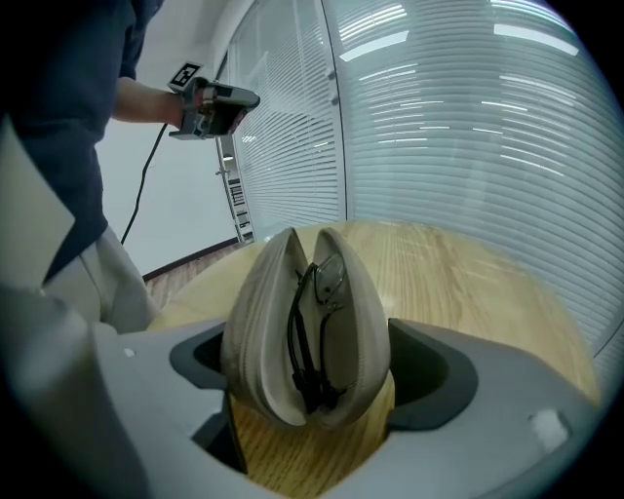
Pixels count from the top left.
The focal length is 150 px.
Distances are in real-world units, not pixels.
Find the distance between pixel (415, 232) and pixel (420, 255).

11.3cm

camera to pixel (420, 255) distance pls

20.4cm

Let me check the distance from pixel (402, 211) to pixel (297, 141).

51.4cm

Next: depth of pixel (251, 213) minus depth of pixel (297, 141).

75.2cm

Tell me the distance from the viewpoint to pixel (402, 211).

37.6cm

